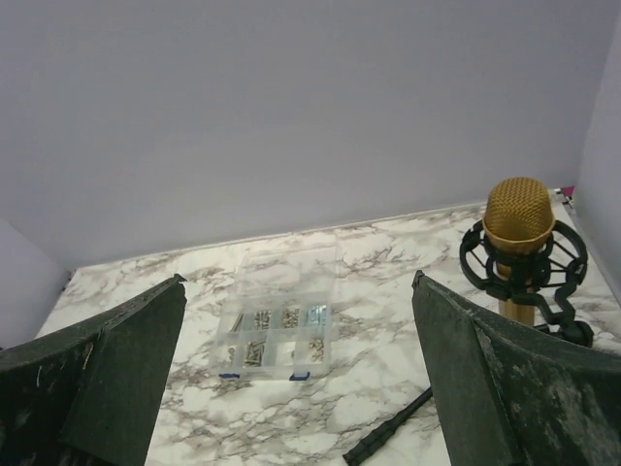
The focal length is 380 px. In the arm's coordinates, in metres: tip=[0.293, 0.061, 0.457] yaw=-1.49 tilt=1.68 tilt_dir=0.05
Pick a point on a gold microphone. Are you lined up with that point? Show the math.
Gold microphone: pixel (518, 220)
Where the gripper would land if lowered straight down: below the picture
Gap right in the picture ~ 0.129 m
Gap up in the picture ~ 0.103 m
Picture right, in the arm's axes = (cos(yaw), sin(yaw)) = (cos(-1.49), sin(-1.49)) = (0.081, -0.997)
Picture up, in the arm's axes = (-sin(yaw), cos(yaw)) = (0.997, 0.081)
Move = gap right * picture right + gap up * picture up = 0.129 * (0.081, -0.997) + 0.103 * (0.997, 0.081) = (0.113, -0.120) m
New position = tip + move = (0.293, 0.061) + (0.113, -0.120) = (0.406, -0.059) m
Length of the move = sqrt(0.113**2 + (-0.120)**2) = 0.165 m
Lined up (within 0.02 m)? 0.165 >= 0.02, so no
